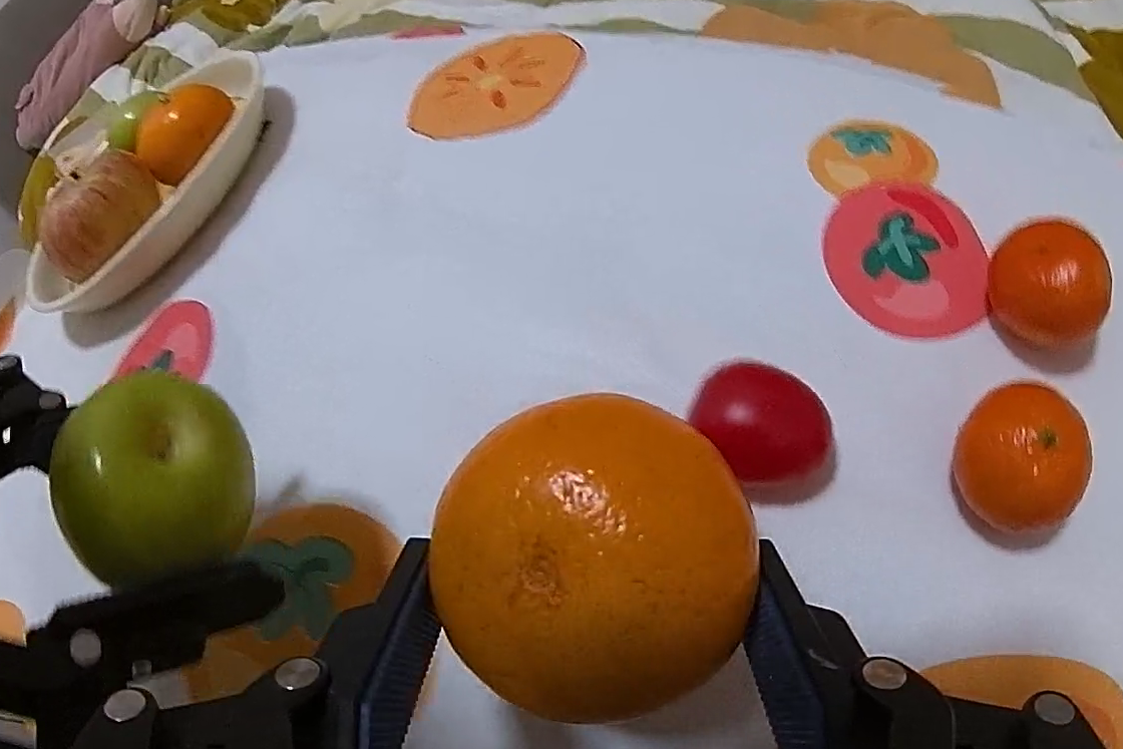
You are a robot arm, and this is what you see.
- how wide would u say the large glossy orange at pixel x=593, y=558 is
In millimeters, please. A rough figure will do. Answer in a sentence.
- A gripper closing on the large glossy orange at pixel x=593, y=558 needs an opening of about 54 millimeters.
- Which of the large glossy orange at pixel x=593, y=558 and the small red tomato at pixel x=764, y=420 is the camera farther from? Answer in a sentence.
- Out of the large glossy orange at pixel x=593, y=558 and the small red tomato at pixel x=764, y=420, the one further from the camera is the small red tomato.
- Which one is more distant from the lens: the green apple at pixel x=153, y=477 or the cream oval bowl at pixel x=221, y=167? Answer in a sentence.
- Measured from the camera, the farther of the green apple at pixel x=153, y=477 and the cream oval bowl at pixel x=221, y=167 is the cream oval bowl.
